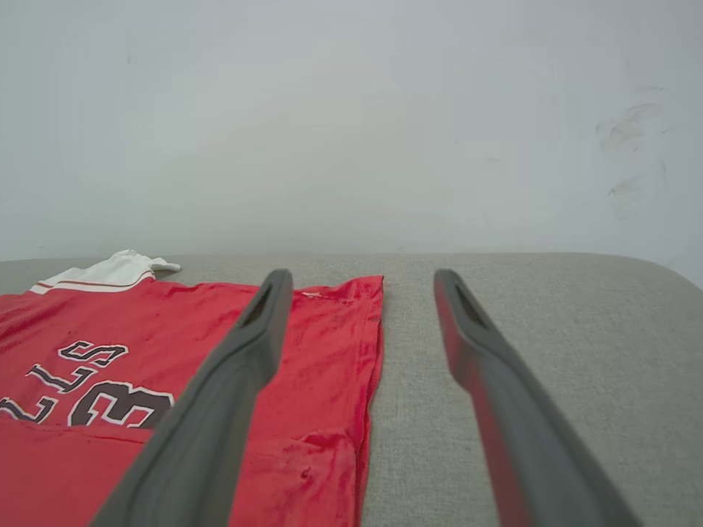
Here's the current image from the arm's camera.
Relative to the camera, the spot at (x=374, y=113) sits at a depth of 0.543 m.
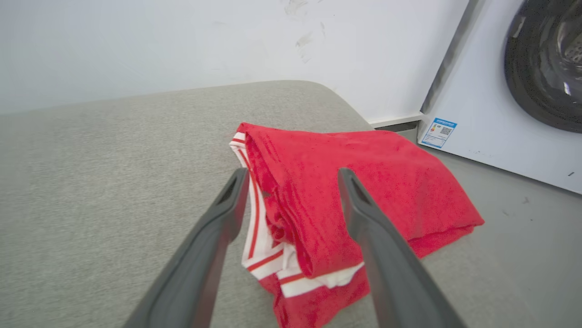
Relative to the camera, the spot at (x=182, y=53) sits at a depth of 0.509 m.
